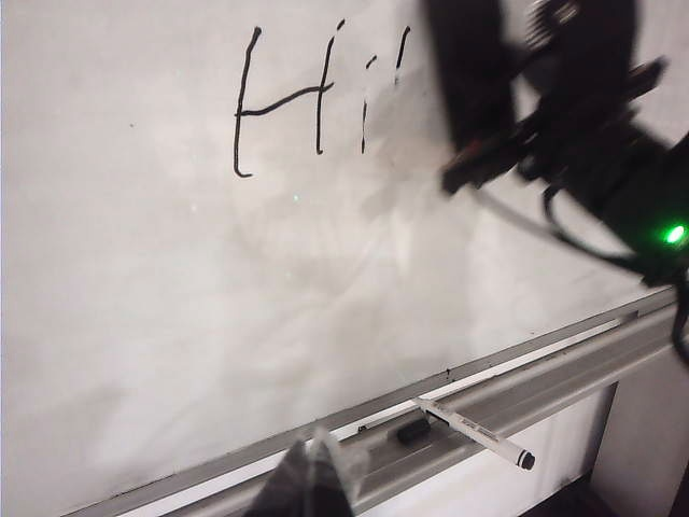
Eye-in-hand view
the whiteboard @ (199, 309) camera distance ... 34.5 cm
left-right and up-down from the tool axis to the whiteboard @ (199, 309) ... left 10.1 cm and down 11.9 cm
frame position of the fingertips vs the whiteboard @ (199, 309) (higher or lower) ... lower
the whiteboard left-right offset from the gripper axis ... left 10.1 cm
